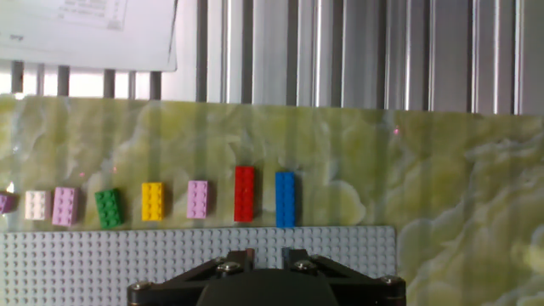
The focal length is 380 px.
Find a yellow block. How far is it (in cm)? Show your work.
Position in the image: (151, 188)
Opposite edges: (152, 183), (152, 220)
Apparent span = 220 - 183 = 37 px
Physical span ≈ 3.2 cm
Distance from the camera = focal length · physical span / apparent span = 380 · 3.2 / 37 = 32.9 cm
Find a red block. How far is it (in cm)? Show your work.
Position in the image: (244, 181)
Opposite edges: (243, 222), (245, 167)
Apparent span = √((245 - 243)² + (222 - 167)²) = 55 px
Physical span ≈ 4.7 cm
Distance from the camera = focal length · physical span / apparent span = 380 · 4.7 / 55 = 32.5 cm
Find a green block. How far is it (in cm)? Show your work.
Position in the image: (108, 201)
Opposite edges: (106, 190), (113, 226)
Apparent span = √((113 - 106)² + (226 - 190)²) = 37 px
Physical span ≈ 3.1 cm
Distance from the camera = focal length · physical span / apparent span = 380 · 3.1 / 37 = 31.8 cm
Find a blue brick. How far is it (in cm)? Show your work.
Position in the image: (286, 209)
Opposite edges: (284, 172), (286, 227)
Apparent span = √((286 - 284)² + (227 - 172)²) = 55 px
Physical span ≈ 4.7 cm
Distance from the camera = focal length · physical span / apparent span = 380 · 4.7 / 55 = 32.5 cm
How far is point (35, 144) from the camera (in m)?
0.333
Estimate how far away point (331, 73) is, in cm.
34.1
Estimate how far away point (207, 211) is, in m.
0.337
